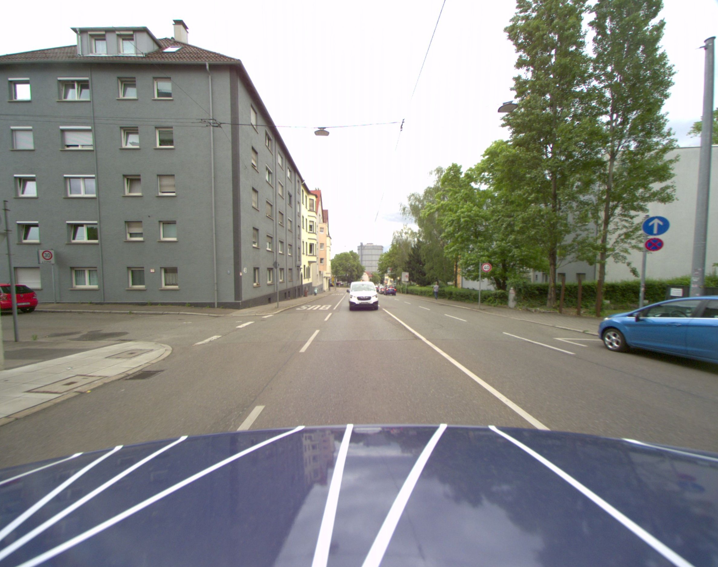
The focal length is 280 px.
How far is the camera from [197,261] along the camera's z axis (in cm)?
1563

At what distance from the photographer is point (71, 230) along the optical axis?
15.7m

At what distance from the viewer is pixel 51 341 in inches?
334

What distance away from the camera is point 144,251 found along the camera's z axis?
50.9 ft

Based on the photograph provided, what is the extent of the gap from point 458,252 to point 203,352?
71.7 feet

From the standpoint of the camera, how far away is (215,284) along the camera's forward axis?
15.6 meters

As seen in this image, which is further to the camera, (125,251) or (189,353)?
(125,251)

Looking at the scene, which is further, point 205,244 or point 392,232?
point 392,232

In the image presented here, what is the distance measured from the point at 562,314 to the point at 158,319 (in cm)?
2125

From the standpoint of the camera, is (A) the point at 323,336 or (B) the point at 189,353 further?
(A) the point at 323,336

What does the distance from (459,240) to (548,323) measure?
1219 centimetres

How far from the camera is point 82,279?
15.8 m

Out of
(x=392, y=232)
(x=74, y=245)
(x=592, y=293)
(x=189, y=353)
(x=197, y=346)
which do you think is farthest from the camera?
(x=392, y=232)

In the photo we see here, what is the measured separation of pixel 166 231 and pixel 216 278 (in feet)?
13.2

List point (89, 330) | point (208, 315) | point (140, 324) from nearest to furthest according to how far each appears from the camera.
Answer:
point (89, 330), point (140, 324), point (208, 315)

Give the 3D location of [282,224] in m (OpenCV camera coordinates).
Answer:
(-7.29, -5.48, 25.76)

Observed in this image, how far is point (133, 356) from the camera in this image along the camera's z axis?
6742mm

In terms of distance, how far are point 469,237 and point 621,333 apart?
1993 cm

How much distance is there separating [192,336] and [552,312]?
1827 cm

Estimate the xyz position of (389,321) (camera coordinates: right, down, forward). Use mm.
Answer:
(1315, 1701, 12384)

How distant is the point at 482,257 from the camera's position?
2292 centimetres

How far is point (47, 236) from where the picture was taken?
15336 millimetres

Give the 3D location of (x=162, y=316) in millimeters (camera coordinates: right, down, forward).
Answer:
(-10021, 1671, 13691)
